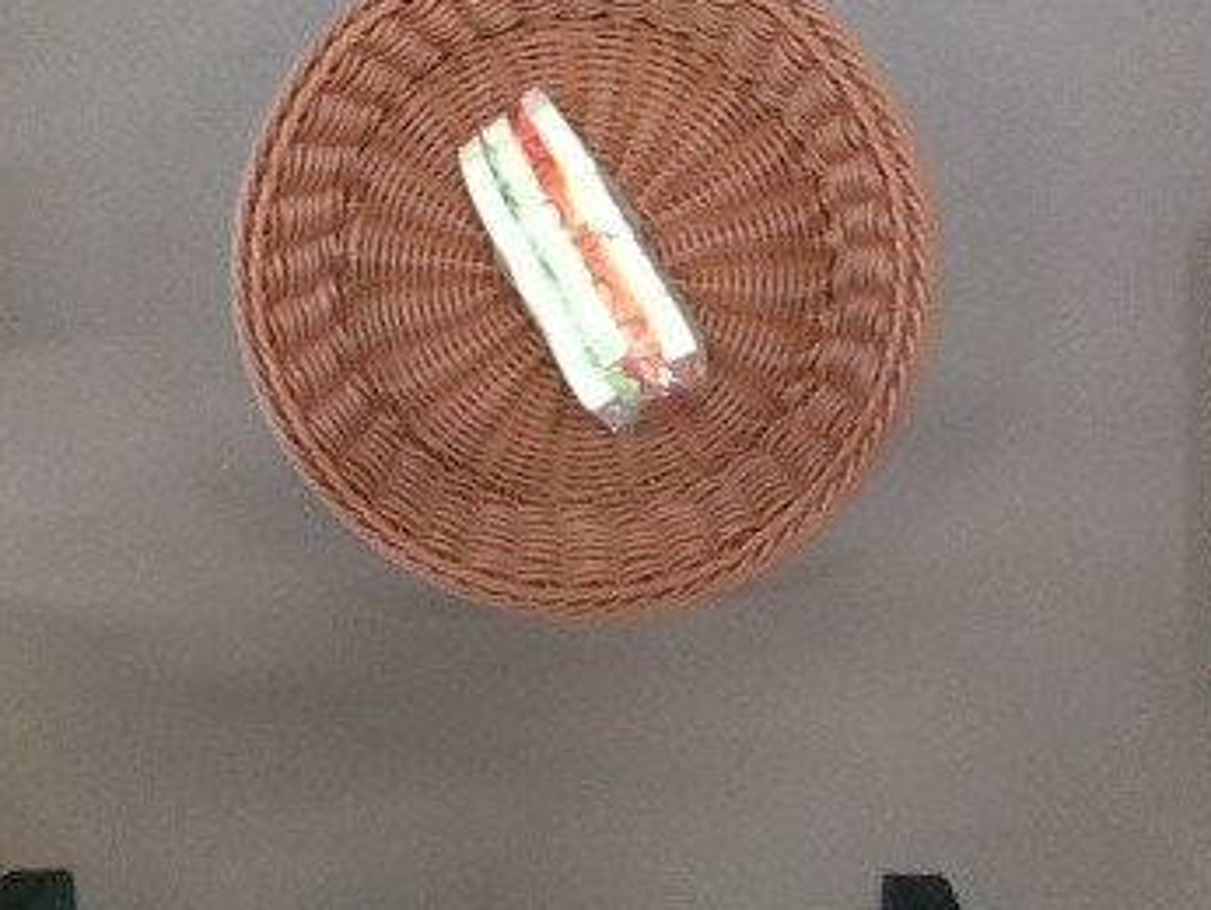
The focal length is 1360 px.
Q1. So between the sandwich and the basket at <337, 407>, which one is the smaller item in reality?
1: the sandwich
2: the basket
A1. 1

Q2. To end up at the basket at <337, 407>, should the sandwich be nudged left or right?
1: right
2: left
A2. 2

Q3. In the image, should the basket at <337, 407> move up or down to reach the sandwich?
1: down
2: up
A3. 2

